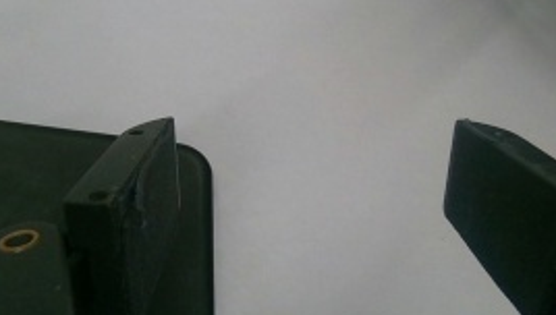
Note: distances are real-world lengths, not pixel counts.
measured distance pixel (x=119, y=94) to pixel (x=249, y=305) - 9.3 centimeters
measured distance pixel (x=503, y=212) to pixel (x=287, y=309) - 9.6 centimeters
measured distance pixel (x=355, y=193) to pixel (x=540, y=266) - 12.1 centimeters
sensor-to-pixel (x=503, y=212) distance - 8.7 centimeters
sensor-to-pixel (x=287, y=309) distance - 16.3 centimeters
